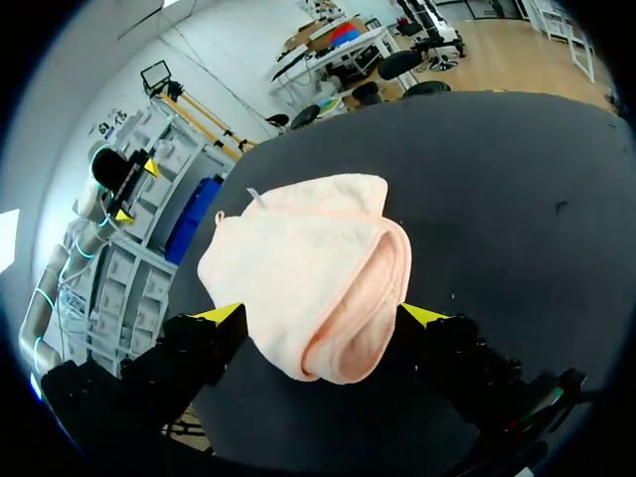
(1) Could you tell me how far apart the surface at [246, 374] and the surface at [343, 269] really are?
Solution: 8.2 inches
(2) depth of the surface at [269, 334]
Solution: 6.8 inches
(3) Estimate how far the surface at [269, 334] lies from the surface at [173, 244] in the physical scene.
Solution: 73.1 inches
